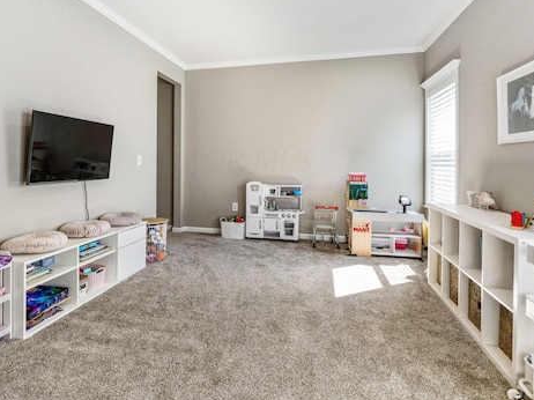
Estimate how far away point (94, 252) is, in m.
2.604
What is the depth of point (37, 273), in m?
2.093
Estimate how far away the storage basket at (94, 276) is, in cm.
266.4
